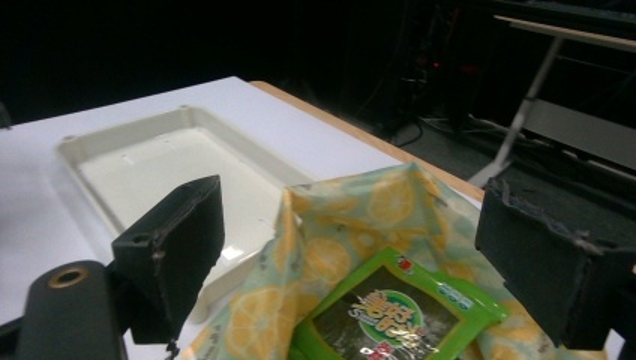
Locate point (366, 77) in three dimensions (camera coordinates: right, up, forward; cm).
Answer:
(23.8, 49.5, 157.6)

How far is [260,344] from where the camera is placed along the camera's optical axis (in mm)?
195

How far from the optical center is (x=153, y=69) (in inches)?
46.81

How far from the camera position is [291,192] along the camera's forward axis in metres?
0.234

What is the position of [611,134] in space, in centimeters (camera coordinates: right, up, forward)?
(114.1, 17.6, 125.8)

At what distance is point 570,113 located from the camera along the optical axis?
1.346 m

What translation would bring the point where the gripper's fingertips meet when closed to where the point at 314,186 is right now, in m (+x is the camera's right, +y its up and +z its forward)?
(-0.011, 0.001, 0.128)

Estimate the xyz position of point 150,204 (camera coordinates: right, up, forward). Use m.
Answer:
(-0.198, -0.030, 0.387)

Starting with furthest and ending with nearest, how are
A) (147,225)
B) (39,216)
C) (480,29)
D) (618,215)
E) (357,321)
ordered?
(480,29), (618,215), (39,216), (357,321), (147,225)

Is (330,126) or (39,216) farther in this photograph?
(330,126)

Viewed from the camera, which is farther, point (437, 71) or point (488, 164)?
point (437, 71)

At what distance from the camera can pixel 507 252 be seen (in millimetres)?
79

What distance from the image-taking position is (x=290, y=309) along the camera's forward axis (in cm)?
19.8

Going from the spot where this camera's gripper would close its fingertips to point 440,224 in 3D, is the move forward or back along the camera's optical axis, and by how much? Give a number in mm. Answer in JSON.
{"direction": "forward", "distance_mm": 153}

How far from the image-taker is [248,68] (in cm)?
147.5

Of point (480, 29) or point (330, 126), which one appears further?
point (480, 29)

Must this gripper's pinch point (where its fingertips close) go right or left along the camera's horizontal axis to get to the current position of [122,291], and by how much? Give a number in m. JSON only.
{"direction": "left", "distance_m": 0.046}

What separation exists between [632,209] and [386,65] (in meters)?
1.295

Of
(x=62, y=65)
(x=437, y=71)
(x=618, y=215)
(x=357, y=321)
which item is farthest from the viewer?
(x=437, y=71)

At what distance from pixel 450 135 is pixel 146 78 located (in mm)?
1576

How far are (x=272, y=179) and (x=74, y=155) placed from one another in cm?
26.1

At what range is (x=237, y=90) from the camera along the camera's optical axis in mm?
670

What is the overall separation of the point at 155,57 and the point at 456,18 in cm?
150.4

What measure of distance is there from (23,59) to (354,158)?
3.417 ft

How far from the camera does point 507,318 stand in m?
0.253

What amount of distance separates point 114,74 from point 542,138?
6.380 ft

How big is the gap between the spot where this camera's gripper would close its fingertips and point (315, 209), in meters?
0.136
